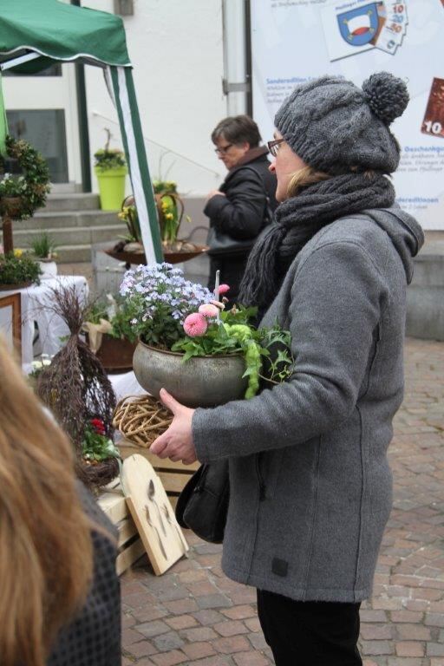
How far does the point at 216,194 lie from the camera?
543cm

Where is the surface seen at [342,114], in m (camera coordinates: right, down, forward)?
(0.26, -0.47, 1.97)

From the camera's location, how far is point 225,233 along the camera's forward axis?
17.8 feet

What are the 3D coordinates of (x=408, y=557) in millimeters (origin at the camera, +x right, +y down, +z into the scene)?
(816, 979, 4008)

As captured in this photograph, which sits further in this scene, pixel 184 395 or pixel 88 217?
pixel 88 217

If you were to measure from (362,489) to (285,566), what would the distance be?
24 centimetres

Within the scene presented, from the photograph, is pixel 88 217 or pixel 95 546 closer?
pixel 95 546

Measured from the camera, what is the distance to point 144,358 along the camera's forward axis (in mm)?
2066

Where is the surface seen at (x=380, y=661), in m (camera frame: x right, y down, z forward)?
(0.55, 1.15, 3.22)

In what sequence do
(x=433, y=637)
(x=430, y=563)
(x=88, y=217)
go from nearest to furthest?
(x=433, y=637), (x=430, y=563), (x=88, y=217)

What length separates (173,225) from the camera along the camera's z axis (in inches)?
239

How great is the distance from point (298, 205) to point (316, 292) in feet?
0.79

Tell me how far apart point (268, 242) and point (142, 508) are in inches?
79.0

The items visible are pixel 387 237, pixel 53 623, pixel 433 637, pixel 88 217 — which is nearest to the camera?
pixel 53 623

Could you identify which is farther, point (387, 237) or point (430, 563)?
point (430, 563)

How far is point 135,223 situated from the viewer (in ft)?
19.5

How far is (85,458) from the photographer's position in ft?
12.5

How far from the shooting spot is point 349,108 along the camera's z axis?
1980 mm

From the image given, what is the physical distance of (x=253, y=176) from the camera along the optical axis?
17.7ft

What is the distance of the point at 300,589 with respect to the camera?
6.45 ft

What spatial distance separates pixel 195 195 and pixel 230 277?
695 cm

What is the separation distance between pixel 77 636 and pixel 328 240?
1.03 meters

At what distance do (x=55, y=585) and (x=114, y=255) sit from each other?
4925 millimetres
